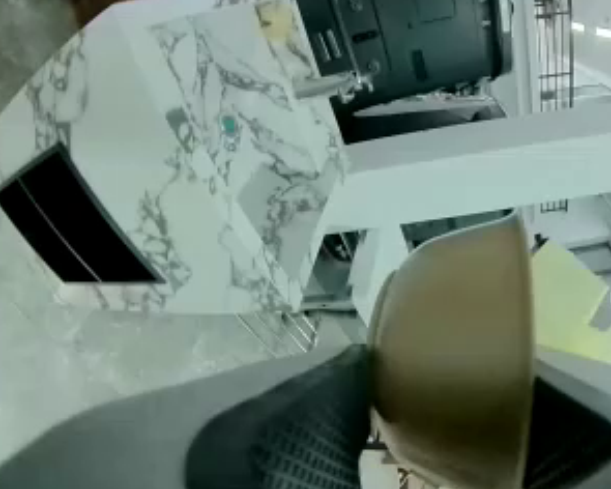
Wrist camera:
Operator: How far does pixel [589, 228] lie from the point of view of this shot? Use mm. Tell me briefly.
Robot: It's roughly 4725 mm from the lens.
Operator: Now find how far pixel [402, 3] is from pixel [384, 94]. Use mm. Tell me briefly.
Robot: Around 335 mm.
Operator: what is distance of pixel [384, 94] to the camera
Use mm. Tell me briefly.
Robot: Depth: 1036 mm.
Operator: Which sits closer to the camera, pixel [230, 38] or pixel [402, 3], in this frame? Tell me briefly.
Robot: Pixel [230, 38] sits closer.
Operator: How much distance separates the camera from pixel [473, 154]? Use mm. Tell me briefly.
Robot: Estimated at 721 mm.
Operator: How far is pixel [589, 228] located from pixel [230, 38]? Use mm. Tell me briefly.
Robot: 7286 mm or so.
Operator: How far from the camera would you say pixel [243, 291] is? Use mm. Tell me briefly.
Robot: I'd estimate 508 mm.
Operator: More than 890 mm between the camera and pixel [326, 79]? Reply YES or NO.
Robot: NO
